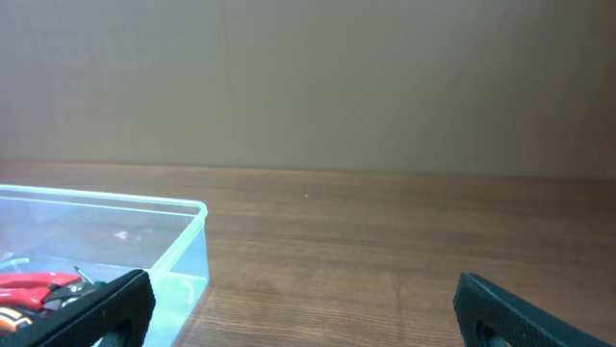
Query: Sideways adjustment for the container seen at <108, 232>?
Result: Left by 23.5 cm.
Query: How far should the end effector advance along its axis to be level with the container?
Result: 23.1 cm.
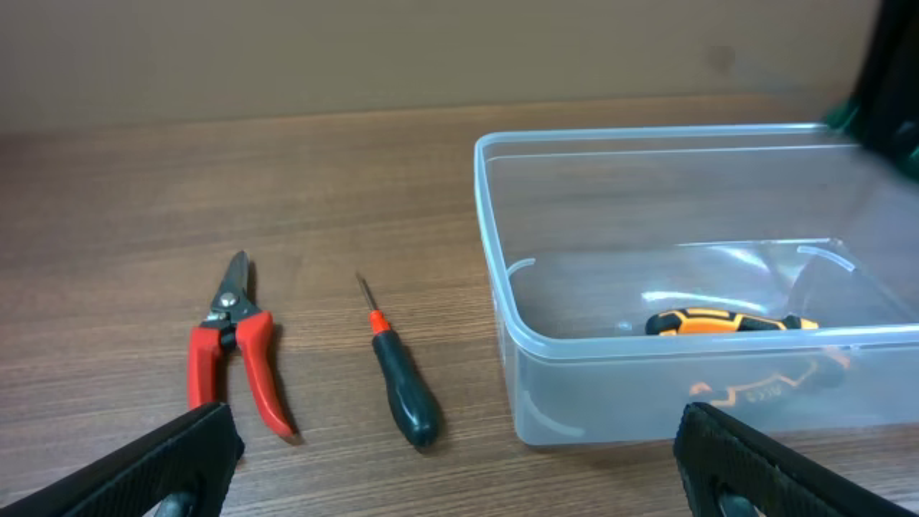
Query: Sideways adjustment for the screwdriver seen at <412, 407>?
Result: Left by 2.5 cm.
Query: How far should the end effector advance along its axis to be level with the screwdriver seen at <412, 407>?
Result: 11.7 cm.
